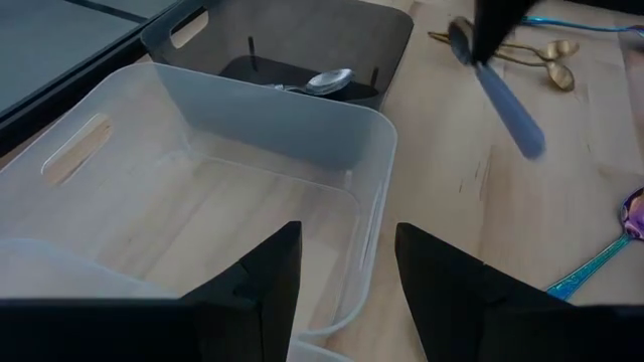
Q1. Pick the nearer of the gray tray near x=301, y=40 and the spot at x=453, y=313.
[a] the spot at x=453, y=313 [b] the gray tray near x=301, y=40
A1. [a] the spot at x=453, y=313

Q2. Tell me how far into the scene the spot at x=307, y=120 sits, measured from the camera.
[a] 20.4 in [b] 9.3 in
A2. [b] 9.3 in

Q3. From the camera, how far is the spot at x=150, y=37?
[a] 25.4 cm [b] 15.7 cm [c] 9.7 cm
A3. [a] 25.4 cm

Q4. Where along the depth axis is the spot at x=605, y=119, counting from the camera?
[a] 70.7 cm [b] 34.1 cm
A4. [b] 34.1 cm

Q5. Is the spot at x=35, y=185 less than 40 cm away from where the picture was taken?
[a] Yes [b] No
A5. [a] Yes

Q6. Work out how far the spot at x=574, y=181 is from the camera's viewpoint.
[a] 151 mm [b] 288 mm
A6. [b] 288 mm

